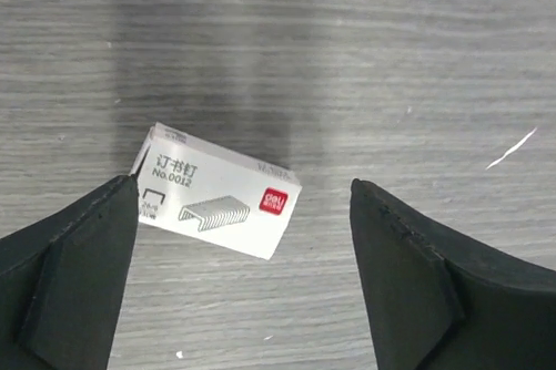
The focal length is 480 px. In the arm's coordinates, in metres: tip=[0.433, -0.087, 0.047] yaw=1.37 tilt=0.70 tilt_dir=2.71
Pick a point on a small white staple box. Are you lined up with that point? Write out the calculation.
Small white staple box: at (220, 196)
Where the gripper would land if lowered straight down: (236, 176)
Offset right in the image ≈ -0.006 m
Offset up in the image ≈ -0.007 m
Image right, in the arm's axes = (cos(yaw), sin(yaw)) = (cos(1.37), sin(1.37)) = (0.199, 0.980)
Image up, in the arm's axes = (-sin(yaw), cos(yaw)) = (-0.980, 0.199)
Move = offset right * image right + offset up * image up = -0.006 * (0.199, 0.980) + (-0.007) * (-0.980, 0.199) = (0.006, -0.007) m
New position = tip + move = (0.433, -0.087) + (0.006, -0.007) = (0.439, -0.094) m
Length of the move = sqrt(0.006^2 + (-0.007)^2) = 0.009 m
Lined up (within 0.02 m)? 0.009 < 0.02, so yes
